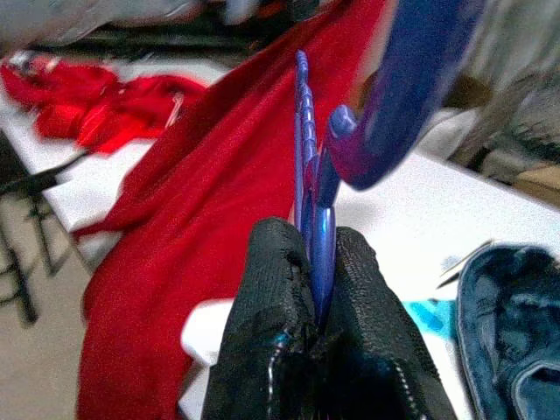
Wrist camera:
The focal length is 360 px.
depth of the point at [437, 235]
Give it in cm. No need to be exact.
51 centimetres
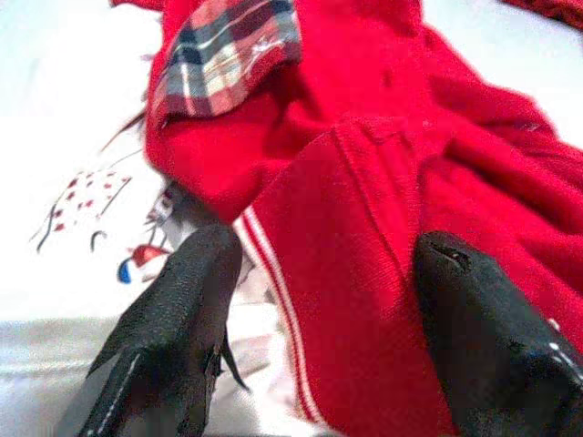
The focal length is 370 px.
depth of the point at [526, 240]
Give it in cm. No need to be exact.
11 centimetres
